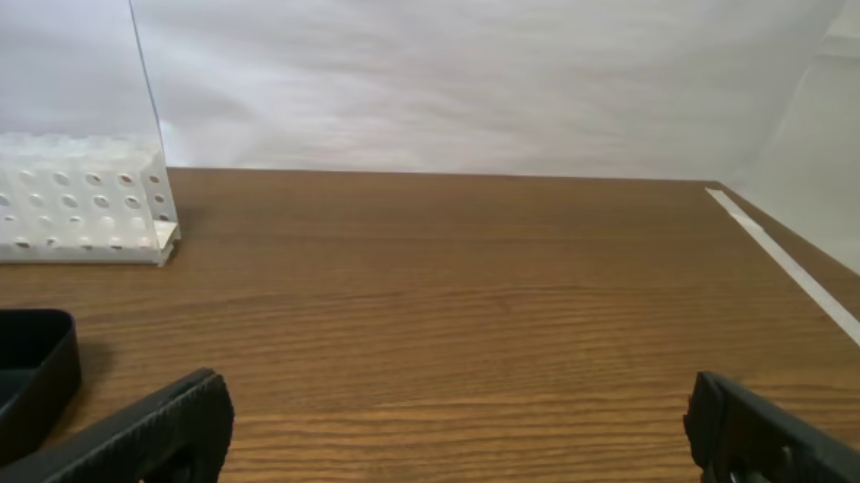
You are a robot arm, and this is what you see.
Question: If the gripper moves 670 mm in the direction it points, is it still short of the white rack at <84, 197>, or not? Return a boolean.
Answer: False

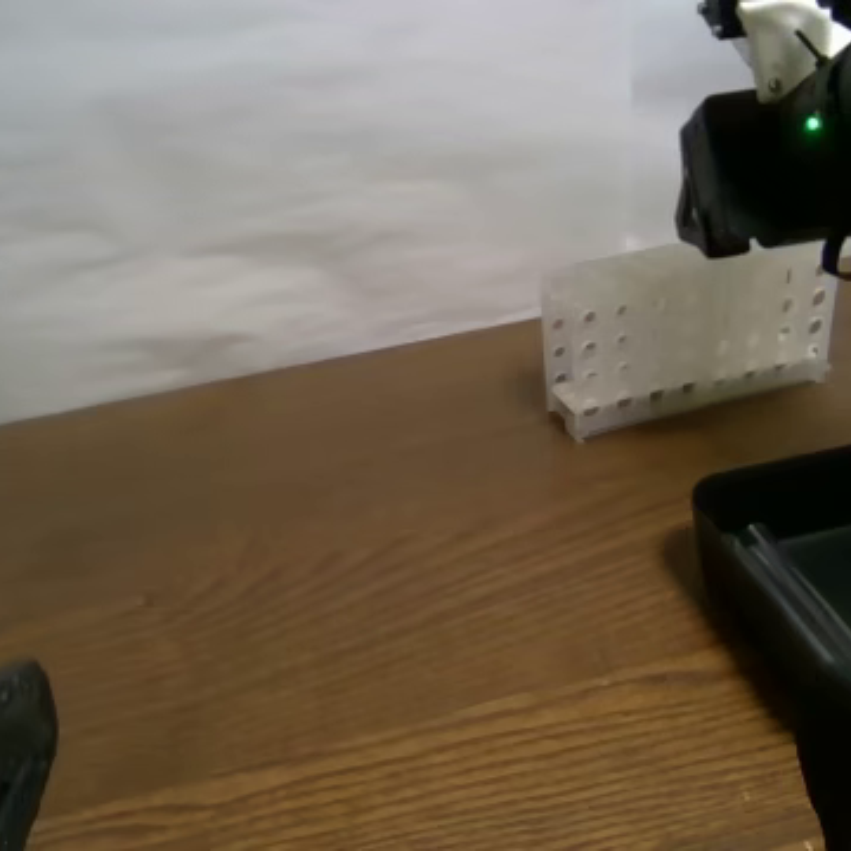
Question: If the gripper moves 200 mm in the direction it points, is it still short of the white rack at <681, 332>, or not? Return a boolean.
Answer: True

